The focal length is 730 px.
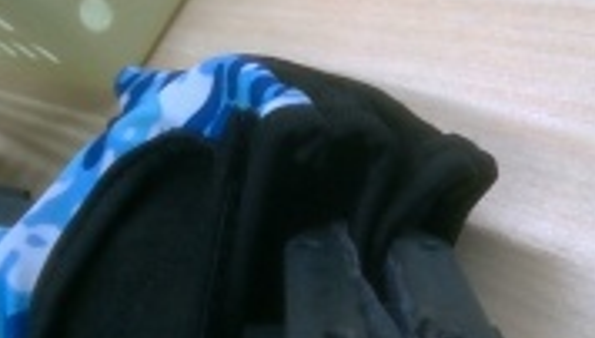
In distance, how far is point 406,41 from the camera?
6.40 inches

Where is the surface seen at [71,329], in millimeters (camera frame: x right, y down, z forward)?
(-33, 24, 106)

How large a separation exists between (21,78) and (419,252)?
214 millimetres

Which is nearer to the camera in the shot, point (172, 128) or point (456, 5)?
point (172, 128)

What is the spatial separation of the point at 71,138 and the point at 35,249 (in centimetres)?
11.1

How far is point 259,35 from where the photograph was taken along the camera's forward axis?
197mm

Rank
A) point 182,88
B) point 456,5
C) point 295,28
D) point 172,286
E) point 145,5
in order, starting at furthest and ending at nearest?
point 145,5 → point 295,28 → point 456,5 → point 182,88 → point 172,286

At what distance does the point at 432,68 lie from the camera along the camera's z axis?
15.3 centimetres

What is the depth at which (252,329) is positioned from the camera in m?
0.094

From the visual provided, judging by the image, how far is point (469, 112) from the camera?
14.2 cm

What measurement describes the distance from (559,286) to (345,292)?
0.047m

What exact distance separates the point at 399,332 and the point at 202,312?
0.029 metres

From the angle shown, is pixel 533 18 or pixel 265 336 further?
pixel 533 18

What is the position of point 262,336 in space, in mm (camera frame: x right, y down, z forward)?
(-4, 21, 91)

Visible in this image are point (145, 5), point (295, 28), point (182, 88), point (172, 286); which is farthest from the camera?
point (145, 5)

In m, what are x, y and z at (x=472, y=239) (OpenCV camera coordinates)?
(0.031, 0.012, 0.126)

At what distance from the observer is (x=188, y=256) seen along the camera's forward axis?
10.8 centimetres

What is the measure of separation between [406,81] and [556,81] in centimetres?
3.3

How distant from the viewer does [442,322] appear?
0.076 meters

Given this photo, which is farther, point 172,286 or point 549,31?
point 549,31

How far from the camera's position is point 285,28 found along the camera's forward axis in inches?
7.50

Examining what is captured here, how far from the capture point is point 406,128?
0.107 metres

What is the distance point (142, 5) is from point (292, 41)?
0.053 metres
